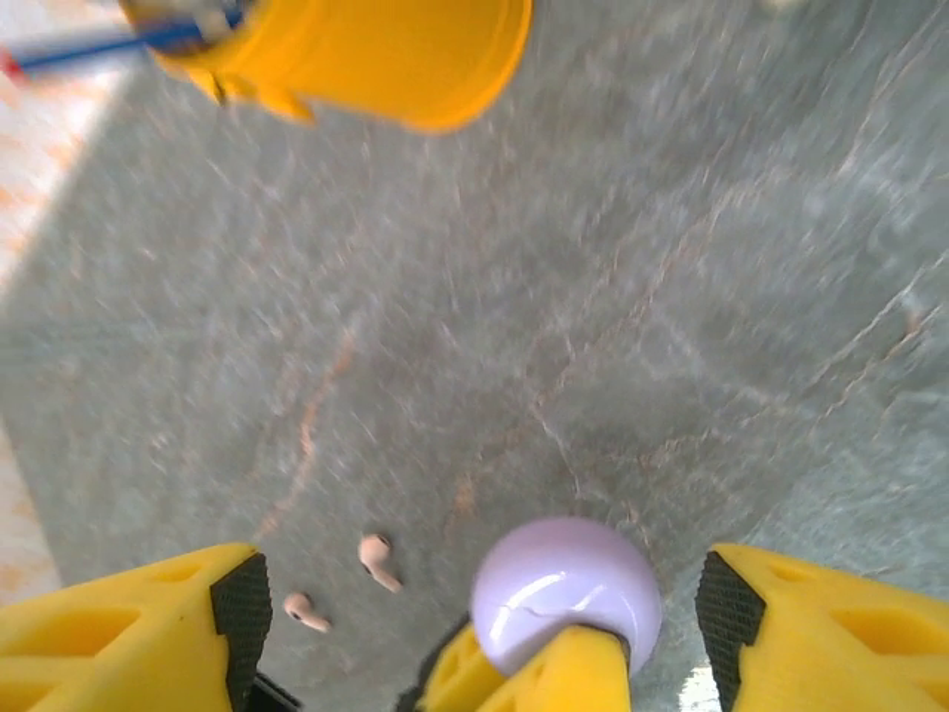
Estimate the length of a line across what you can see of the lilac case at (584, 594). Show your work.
Actual size ≈ 4.9 cm
Endpoints: (470, 599), (659, 592)
Size in the image = √((659 − 470)² + (599 − 592)²) = 189 px
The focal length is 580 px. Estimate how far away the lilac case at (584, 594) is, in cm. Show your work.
Distance from the camera = focal length × actual size ÷ size in the image = 580 × 4.9 ÷ 189 = 15.0 cm
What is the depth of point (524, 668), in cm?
14.4
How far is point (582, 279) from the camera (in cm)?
23.5
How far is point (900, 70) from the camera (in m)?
0.170
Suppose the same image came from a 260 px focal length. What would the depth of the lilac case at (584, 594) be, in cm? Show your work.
Distance from the camera = focal length × actual size ÷ size in the image = 260 × 4.9 ÷ 189 = 6.7 cm
